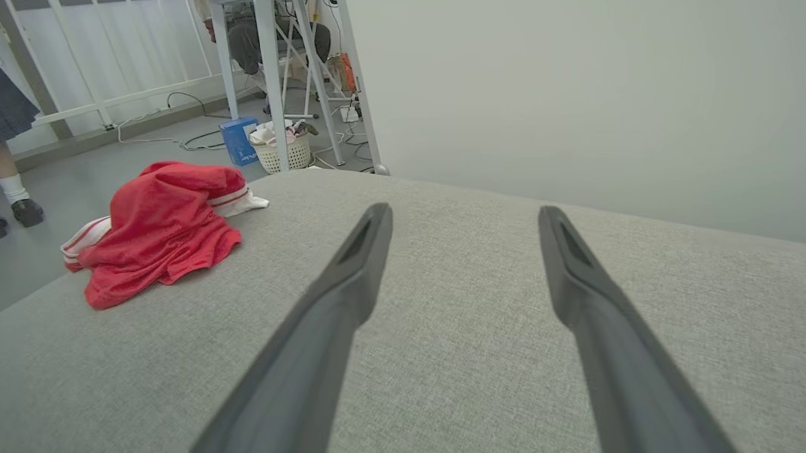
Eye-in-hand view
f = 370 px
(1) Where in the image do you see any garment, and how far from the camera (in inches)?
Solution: 160,231, 14.4 inches
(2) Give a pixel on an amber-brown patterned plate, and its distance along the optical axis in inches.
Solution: I don't see an amber-brown patterned plate.
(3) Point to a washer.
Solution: I can't tell, because I don't see any washer.
